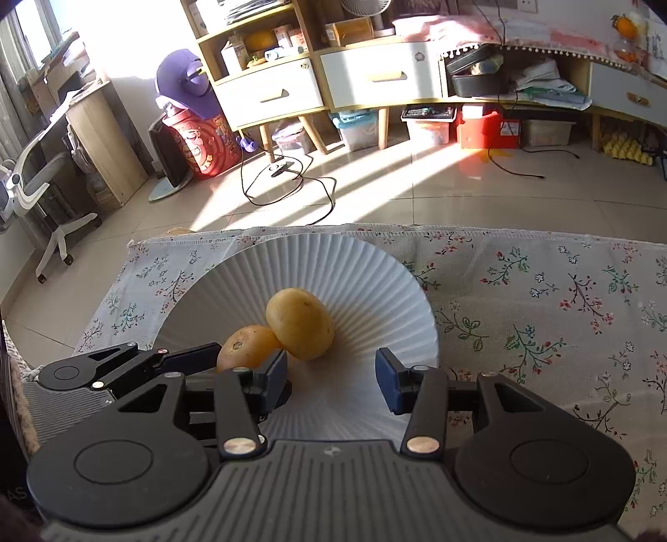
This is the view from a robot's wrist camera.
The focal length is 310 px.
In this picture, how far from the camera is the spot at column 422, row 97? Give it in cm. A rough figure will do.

84

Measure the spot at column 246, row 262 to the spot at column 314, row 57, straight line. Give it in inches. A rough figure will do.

34

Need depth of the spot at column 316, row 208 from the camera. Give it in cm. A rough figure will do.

90

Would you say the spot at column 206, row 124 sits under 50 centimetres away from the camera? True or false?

false

